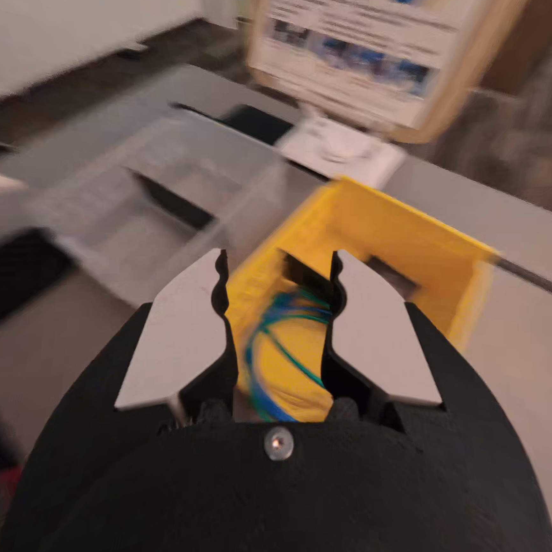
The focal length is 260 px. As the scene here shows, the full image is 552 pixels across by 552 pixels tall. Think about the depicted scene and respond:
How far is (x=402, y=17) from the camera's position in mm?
290

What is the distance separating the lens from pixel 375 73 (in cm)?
33.0

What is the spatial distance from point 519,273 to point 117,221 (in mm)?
652

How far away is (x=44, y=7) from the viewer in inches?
73.09

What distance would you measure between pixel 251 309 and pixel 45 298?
31.0 cm

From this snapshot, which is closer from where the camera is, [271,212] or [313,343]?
[313,343]

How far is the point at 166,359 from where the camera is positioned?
7.3 cm

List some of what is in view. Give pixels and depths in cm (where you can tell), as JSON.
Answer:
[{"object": "yellow bin", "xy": [390, 224], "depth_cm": 35.5}, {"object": "cords", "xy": [250, 355]}]

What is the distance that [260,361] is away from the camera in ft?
1.11

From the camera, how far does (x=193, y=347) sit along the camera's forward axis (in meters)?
0.08

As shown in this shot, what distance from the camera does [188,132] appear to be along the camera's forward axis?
17.73 inches

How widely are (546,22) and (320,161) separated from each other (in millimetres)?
2397

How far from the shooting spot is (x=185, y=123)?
1.436ft

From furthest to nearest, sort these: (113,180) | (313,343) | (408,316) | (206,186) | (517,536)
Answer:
(206,186) → (113,180) → (313,343) → (408,316) → (517,536)

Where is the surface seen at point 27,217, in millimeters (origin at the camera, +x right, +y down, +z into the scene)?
(-438, -106, 460)

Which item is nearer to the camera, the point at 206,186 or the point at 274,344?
the point at 274,344

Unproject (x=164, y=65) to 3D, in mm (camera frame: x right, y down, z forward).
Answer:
(-1005, -1911, 2253)
